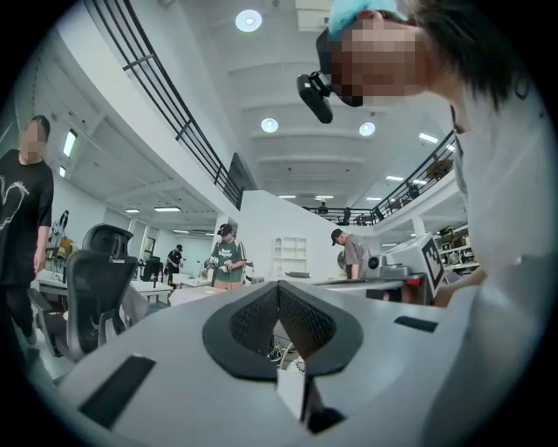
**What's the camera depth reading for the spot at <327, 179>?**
20.8 ft

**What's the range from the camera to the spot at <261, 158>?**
18.2 ft

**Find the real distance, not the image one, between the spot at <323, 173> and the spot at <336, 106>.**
10.2 ft

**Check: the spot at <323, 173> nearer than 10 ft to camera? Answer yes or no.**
no

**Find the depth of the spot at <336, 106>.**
10.6 ft

